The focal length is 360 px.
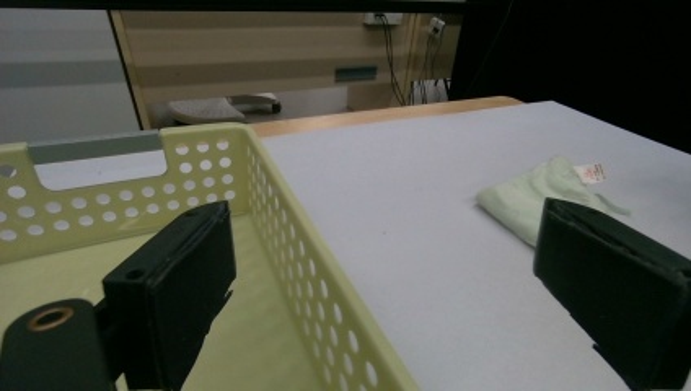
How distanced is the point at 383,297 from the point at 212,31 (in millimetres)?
1289

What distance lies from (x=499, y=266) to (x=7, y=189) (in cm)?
35.5

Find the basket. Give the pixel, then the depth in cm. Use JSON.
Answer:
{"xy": [202, 163], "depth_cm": 28.7}

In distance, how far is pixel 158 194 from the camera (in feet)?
0.906

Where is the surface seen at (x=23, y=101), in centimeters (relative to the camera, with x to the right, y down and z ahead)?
(-99.3, -29.0, 108.2)

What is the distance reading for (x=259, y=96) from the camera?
203.3cm

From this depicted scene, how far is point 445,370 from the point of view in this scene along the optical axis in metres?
0.208

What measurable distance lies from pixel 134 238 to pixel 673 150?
0.680 meters

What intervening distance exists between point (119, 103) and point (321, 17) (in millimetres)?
808

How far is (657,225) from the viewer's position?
0.345 metres

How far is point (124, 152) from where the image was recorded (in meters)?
0.252

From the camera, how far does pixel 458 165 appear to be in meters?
0.422

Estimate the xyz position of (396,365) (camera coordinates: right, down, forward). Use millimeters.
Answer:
(18, 59, 122)

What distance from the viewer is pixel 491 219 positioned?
33.7 cm

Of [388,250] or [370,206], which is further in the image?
[370,206]

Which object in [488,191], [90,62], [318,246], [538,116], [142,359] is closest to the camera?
[142,359]

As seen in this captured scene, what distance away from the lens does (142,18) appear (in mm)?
1132

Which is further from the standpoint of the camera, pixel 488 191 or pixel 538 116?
pixel 538 116
